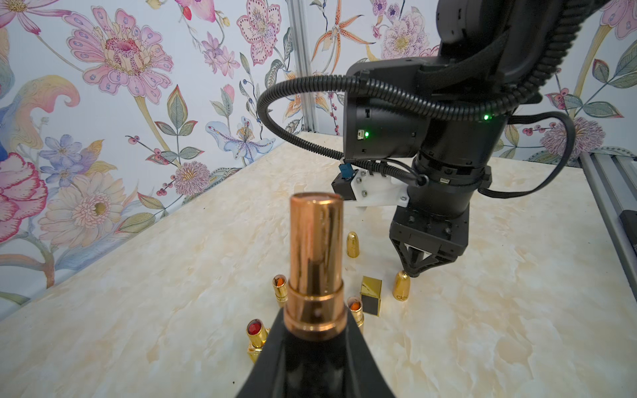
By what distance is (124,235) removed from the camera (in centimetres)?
47.6

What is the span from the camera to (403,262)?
26.0 cm

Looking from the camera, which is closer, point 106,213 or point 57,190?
point 57,190

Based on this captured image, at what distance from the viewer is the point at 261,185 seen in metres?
0.557

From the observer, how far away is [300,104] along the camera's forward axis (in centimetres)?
82.8

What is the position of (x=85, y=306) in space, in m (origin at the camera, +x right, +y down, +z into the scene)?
(-0.348, 0.161, 0.338)

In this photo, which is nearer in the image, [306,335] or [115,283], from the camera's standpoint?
[306,335]

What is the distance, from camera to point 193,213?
1.617 ft

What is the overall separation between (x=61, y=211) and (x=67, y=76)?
0.703 ft

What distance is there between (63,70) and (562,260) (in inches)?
30.99

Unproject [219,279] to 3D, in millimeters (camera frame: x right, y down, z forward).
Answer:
(-149, 126, 348)

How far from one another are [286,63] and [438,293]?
730 mm

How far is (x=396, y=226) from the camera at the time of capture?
0.701 ft

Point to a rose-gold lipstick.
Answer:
[316,254]

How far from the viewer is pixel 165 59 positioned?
0.464 meters

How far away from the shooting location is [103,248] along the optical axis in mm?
451

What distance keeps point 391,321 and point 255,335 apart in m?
0.159

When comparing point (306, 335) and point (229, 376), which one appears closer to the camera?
point (306, 335)
